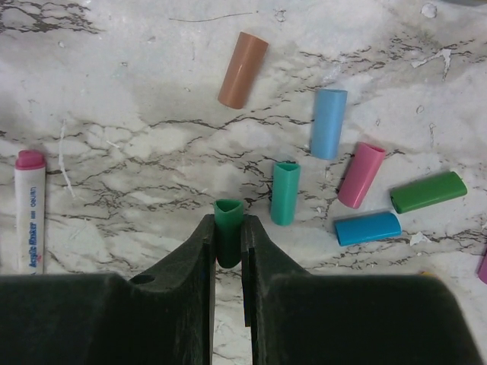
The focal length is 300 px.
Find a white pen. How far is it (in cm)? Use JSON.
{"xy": [31, 163], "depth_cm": 15.1}
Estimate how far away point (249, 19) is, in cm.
12.6
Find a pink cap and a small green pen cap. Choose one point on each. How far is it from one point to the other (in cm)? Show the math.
Pink cap: pixel (369, 156), depth ≈ 13.7 cm
Small green pen cap: pixel (440, 188), depth ≈ 14.0 cm
Gap across the image ≈ 3.8 cm
Depth gap = 14.0 - 13.7 = 0.3 cm
Distance = √(gap across the image² + depth gap²) = √(3.8² + 0.3²) = 3.8 cm
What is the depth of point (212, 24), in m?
0.128
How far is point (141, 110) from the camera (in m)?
0.144
